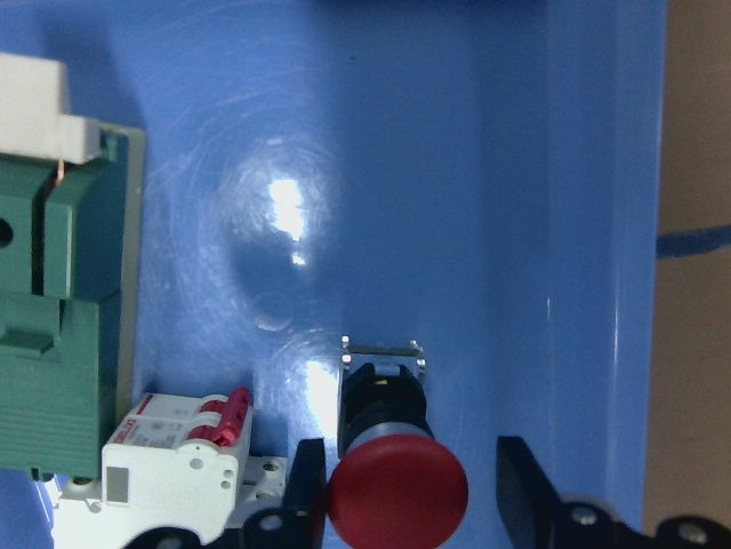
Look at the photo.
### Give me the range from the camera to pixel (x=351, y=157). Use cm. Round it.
19 cm

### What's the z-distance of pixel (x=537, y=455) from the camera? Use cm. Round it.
22 cm

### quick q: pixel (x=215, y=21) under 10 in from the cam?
Yes

